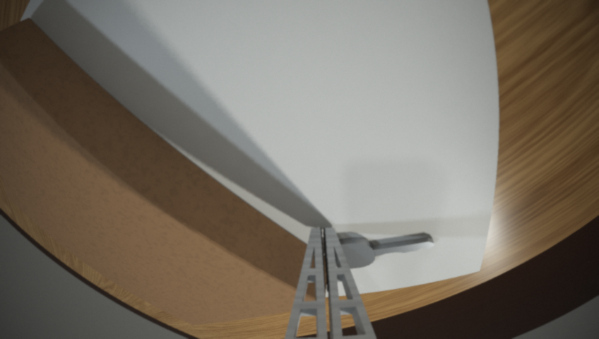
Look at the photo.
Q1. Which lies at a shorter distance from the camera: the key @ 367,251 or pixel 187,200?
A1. pixel 187,200

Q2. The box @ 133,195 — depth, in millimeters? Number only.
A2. 87

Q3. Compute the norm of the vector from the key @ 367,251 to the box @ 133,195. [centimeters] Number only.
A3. 11.0

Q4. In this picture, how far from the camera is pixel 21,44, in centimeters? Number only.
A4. 6.1

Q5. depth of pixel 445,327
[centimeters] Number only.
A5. 194.0

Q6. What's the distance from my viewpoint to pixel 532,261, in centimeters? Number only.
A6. 117.9

